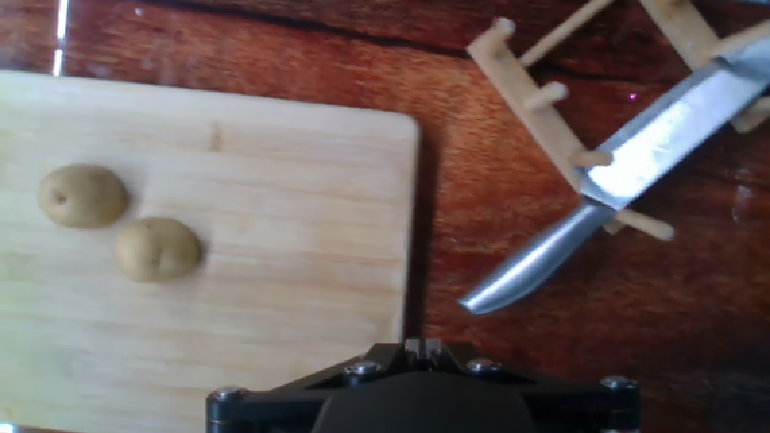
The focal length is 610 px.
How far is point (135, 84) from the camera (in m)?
0.400
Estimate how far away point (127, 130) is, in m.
0.399
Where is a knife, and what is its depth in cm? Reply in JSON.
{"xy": [672, 127], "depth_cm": 38.9}
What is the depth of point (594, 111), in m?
0.417
